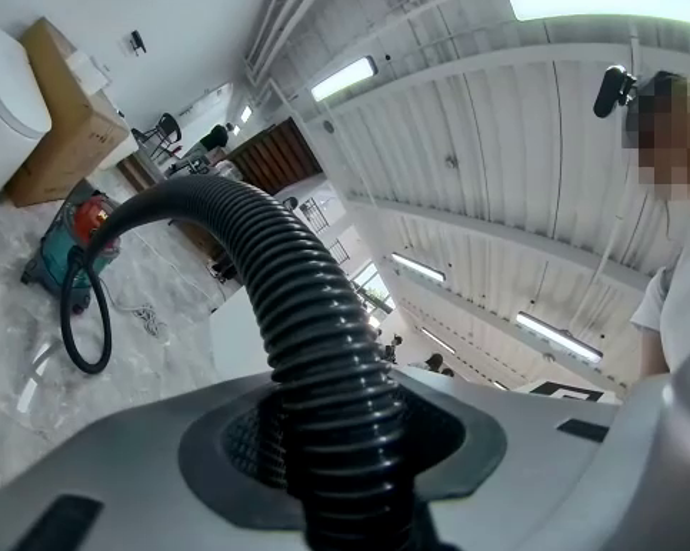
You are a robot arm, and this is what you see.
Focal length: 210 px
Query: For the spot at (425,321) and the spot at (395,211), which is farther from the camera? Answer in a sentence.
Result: Of the spot at (425,321) and the spot at (395,211), the one farther from the camera is the spot at (425,321).
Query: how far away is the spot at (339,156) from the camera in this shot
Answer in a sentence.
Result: Along the camera's viewing axis, the spot at (339,156) is 3.67 metres out.
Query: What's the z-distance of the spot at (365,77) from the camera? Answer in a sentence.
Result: The z-distance from the camera to the spot at (365,77) is 1.55 metres.
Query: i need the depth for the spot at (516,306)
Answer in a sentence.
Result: The estimated depth of the spot at (516,306) from the camera is 2.73 metres.
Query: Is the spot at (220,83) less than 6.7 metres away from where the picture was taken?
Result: yes
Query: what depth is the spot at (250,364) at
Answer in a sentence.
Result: The spot at (250,364) sits 1.43 metres from the camera.
